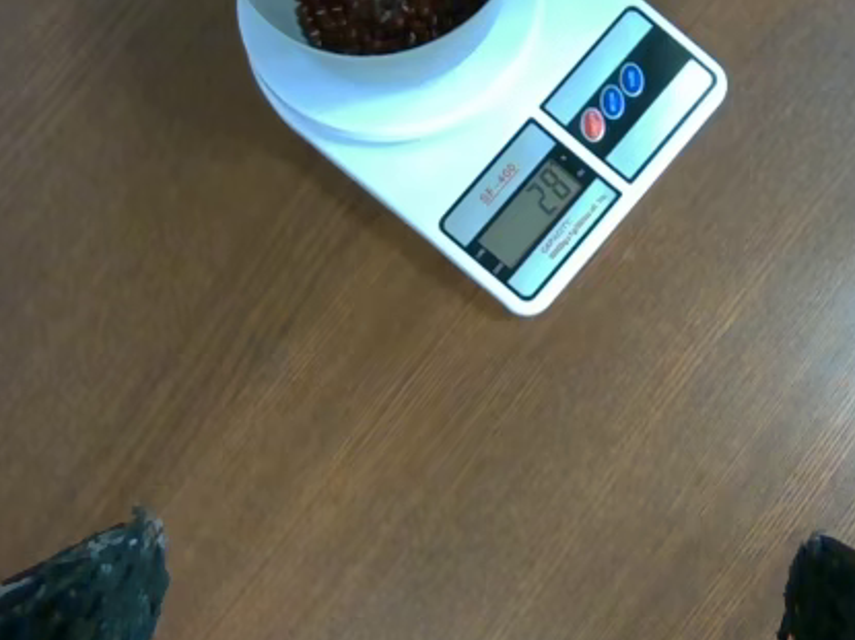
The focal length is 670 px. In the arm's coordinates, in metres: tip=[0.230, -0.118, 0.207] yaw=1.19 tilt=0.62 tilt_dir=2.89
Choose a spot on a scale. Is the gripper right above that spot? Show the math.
Scale: pixel (511, 151)
Where the gripper would land: (525, 480)
Offset right in the image ≈ -0.006 m
Offset up in the image ≈ 0.150 m
Image right, in the arm's axes = (cos(yaw), sin(yaw)) = (cos(1.19), sin(1.19)) = (0.372, 0.928)
Image up, in the arm's axes = (-sin(yaw), cos(yaw)) = (-0.928, 0.372)
Move = offset right · image right + offset up · image up = -0.006 · (0.372, 0.928) + 0.150 · (-0.928, 0.372) = (-0.141, 0.050) m
Goal = tip + move = (0.230, -0.118) + (-0.141, 0.050) = (0.089, -0.068) m
Distance to move = √((-0.141)² + 0.050²) = 0.150 m
Lined up (within 0.02 m)? 0.150 ≥ 0.02, so no
